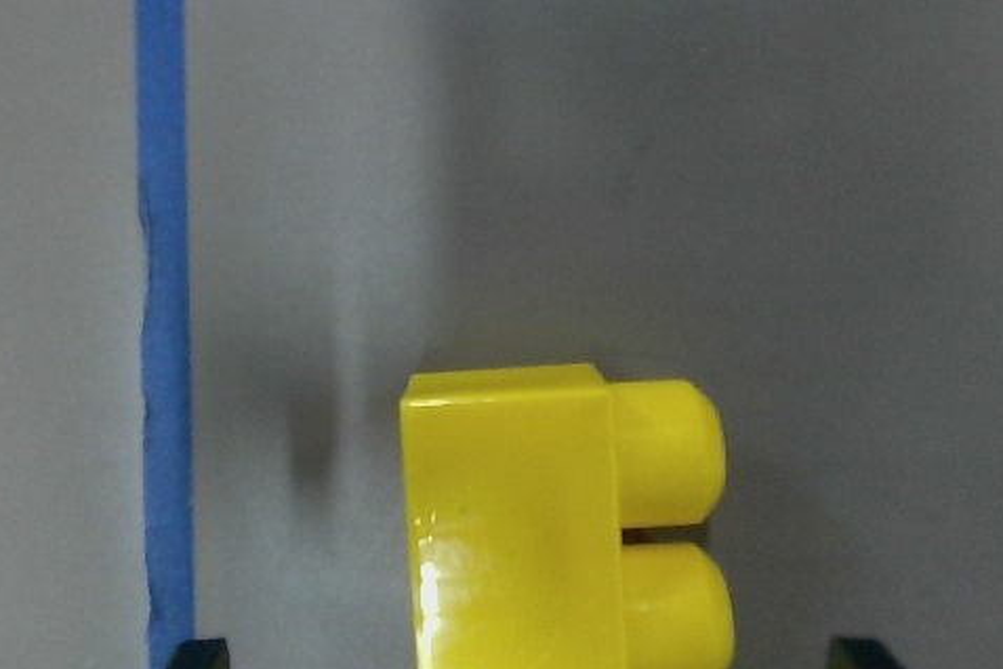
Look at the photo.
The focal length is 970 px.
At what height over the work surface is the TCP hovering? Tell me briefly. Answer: I'd estimate 41 mm.
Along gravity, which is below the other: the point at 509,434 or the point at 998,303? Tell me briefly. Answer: The point at 998,303 is lower.
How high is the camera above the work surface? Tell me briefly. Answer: It's 197 mm up.
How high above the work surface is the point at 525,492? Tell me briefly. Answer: It's 30 mm up.
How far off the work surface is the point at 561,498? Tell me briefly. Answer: It's 30 mm up.
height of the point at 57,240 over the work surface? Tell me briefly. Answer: Its height is 0 mm.
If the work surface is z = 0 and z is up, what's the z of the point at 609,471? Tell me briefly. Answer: Its height is 30 mm.
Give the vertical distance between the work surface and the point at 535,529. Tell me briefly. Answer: Its height is 30 mm.
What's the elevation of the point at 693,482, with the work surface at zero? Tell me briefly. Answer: Its height is 24 mm.
